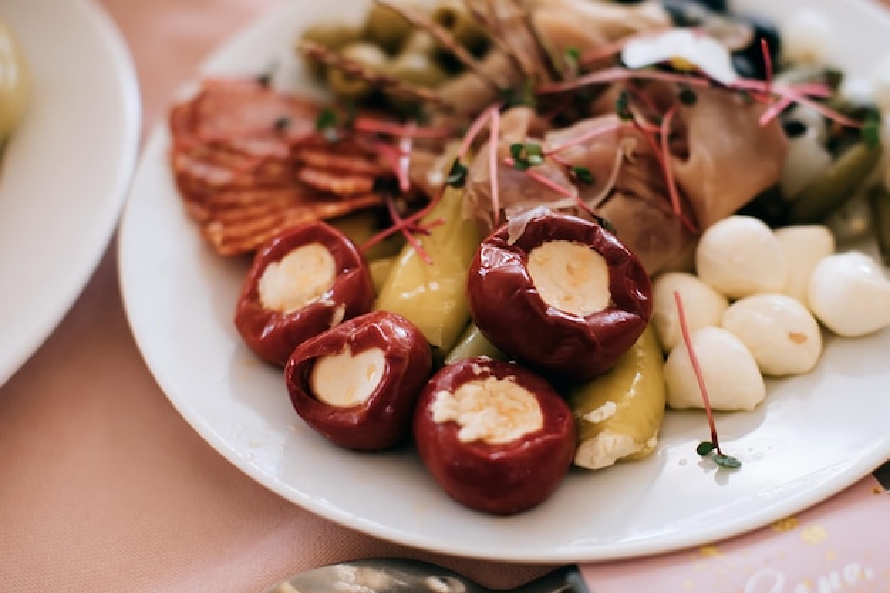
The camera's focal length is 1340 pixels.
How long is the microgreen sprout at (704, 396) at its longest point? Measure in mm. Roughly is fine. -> The length of the microgreen sprout at (704, 396) is about 39 mm.
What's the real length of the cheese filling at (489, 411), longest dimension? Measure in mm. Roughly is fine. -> Measured end to end, the cheese filling at (489, 411) is approximately 23 mm.
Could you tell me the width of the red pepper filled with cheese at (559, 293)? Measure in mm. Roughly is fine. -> The real width of the red pepper filled with cheese at (559, 293) is roughly 39 mm.
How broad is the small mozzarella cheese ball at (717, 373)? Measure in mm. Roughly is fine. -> Side to side, the width of the small mozzarella cheese ball at (717, 373) is about 22 mm.
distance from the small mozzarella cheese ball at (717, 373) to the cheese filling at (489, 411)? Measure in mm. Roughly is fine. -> The estimated distance from the cheese filling at (489, 411) to the small mozzarella cheese ball at (717, 373) is 56 mm.
